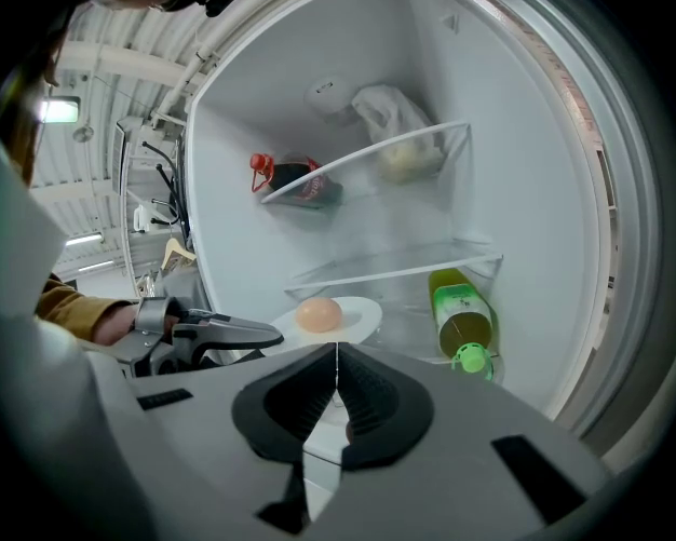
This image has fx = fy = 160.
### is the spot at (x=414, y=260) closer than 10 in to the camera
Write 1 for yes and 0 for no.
0

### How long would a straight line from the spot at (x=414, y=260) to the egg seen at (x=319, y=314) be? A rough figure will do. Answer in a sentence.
That's roughly 17 in.

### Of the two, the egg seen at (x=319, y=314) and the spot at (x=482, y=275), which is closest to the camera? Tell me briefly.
Going with the egg seen at (x=319, y=314).

